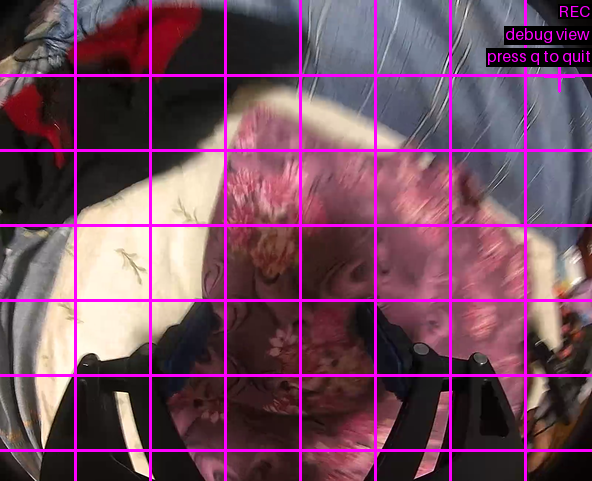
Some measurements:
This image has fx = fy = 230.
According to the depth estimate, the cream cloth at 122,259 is 11.8 cm from the camera.
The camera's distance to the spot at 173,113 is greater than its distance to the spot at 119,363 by 7.6 cm.
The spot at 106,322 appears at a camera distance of 10.2 cm.
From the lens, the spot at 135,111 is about 11.8 cm away.
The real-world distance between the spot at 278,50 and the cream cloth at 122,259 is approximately 21.4 cm.
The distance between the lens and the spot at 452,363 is 6.4 cm.
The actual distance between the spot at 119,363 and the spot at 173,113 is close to 16.6 cm.
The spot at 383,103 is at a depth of 19.5 cm.
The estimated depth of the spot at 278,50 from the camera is 15.2 cm.
